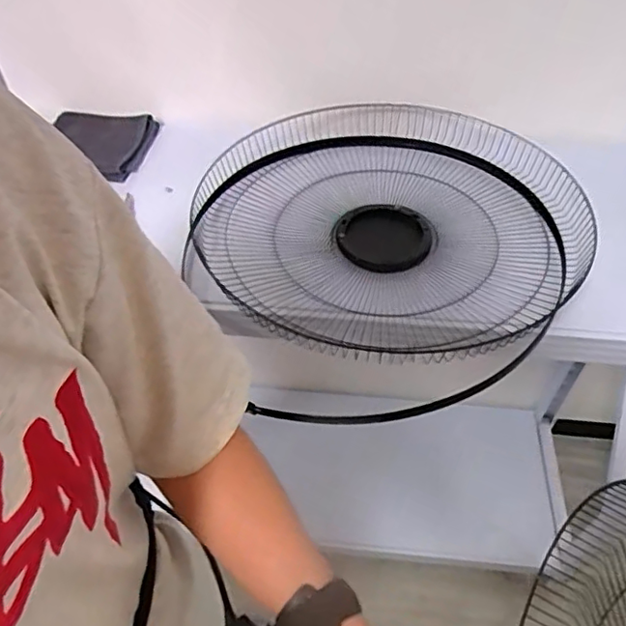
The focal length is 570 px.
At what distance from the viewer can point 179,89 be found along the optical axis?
94.7 centimetres

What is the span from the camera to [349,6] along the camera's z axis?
0.893m

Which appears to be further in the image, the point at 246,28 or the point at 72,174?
the point at 246,28

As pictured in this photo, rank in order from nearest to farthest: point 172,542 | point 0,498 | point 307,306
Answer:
point 0,498, point 172,542, point 307,306

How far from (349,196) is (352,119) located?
0.526 ft

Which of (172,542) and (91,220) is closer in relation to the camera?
(91,220)

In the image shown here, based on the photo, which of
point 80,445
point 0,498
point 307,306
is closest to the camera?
point 0,498

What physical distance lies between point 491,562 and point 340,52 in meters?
1.147

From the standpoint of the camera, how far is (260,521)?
15.74 inches

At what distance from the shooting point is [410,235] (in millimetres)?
799

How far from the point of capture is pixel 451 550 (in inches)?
51.92

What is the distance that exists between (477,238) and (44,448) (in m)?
0.635

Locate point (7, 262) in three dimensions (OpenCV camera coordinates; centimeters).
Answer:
(-13.0, -2.2, 24.2)

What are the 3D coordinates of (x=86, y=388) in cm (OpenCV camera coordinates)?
(-11.4, 3.8, 28.6)

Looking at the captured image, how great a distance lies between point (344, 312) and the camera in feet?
2.285

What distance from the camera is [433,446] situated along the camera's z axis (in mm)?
1492

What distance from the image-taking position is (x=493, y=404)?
1.558m

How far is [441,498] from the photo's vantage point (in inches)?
55.22

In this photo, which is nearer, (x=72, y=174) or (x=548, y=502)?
(x=72, y=174)

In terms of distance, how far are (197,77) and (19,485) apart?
0.833m

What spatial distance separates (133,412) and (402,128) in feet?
2.383

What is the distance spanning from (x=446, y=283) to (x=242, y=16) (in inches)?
19.72

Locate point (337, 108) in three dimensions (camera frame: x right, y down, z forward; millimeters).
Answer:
(39, -326, 910)
